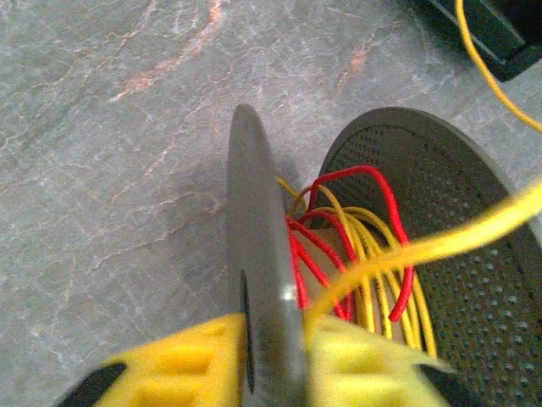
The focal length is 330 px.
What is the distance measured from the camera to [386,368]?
6.2 cm

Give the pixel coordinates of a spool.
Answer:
[254, 237]

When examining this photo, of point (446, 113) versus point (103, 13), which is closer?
point (103, 13)

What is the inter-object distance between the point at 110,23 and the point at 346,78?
0.17 m

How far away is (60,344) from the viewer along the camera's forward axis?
0.765ft

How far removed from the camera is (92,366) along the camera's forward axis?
238 mm

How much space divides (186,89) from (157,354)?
206 mm

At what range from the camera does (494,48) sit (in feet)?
0.80

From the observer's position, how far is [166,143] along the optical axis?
0.24 m

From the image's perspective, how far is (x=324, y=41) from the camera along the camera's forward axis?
0.25m

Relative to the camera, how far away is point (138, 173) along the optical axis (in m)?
0.23

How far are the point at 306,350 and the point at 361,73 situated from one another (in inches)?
9.60

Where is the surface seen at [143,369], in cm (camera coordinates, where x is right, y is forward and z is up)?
(-2.4, 6.3, -3.1)

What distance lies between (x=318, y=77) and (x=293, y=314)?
227mm

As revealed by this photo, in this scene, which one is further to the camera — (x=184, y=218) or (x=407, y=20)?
(x=407, y=20)

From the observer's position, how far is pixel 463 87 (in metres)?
0.28

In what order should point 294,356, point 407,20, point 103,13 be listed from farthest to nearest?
point 407,20 → point 103,13 → point 294,356

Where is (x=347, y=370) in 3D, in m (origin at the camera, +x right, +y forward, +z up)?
(0.017, 0.071, -0.035)
